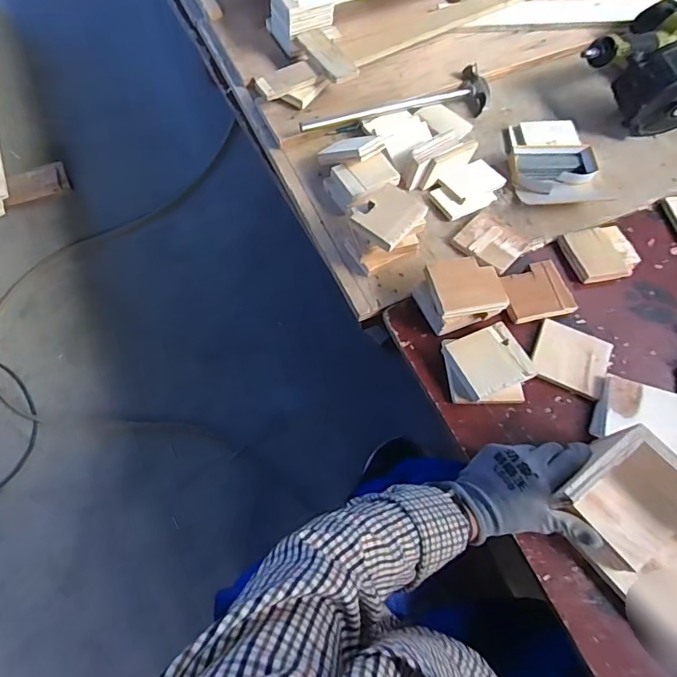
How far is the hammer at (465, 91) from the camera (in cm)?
82.6
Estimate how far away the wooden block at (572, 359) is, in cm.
63.6
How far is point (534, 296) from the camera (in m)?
0.676
